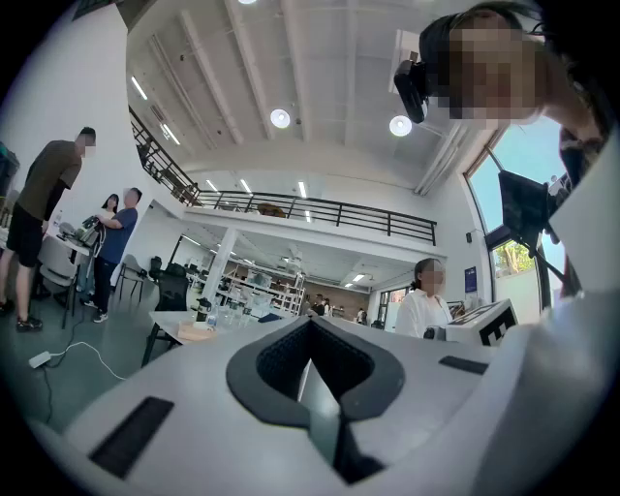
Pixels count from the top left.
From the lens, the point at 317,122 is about 396 cm away.
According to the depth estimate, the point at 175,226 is 473 cm from the camera.
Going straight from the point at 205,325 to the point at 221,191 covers 488 cm.
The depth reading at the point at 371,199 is 381 cm.
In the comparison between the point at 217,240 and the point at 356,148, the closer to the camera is the point at 356,148.
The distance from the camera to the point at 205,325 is 74 cm.
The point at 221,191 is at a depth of 437 cm.
